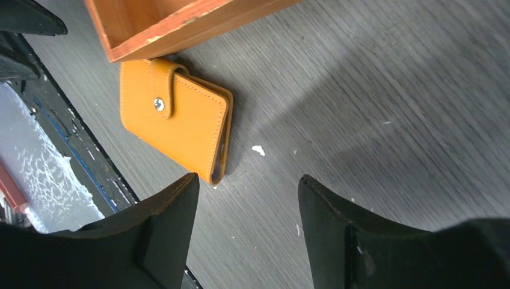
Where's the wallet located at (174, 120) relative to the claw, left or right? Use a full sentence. To line up with the wallet located at (174, 120), the gripper must shift left.
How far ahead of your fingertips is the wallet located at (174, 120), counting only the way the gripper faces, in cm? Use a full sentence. Looking down the gripper's axis, the fingertips are behind the wallet located at (174, 120) by 5.3 cm.
